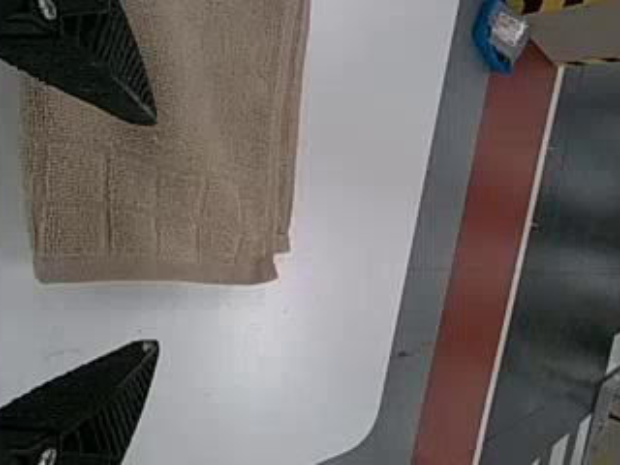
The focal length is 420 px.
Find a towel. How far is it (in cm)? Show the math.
Pixel: (157, 202)
Opposite edges: (24, 142), (295, 142)
Size in pixels = 295 - 24 = 271 px
Physical size ≈ 16.7 cm
Distance = focal length · physical size / size in pixels = 420 · 16.7 / 271 = 25.9 cm
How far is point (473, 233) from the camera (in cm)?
232.0
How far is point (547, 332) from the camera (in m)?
3.57
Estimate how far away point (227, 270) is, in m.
0.31
